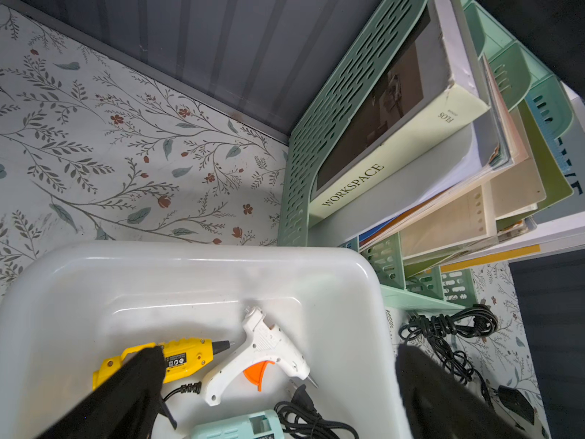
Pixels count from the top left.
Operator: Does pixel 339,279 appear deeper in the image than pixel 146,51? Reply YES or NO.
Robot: NO
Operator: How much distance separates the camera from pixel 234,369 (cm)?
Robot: 27.1 centimeters
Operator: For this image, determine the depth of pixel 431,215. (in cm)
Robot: 33.6 centimeters
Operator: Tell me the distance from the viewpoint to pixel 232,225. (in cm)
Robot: 35.4 centimeters
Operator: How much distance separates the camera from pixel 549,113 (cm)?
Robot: 32.9 centimeters
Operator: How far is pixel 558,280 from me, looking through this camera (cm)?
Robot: 66.7 centimeters
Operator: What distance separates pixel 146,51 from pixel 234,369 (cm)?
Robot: 45.5 centimeters
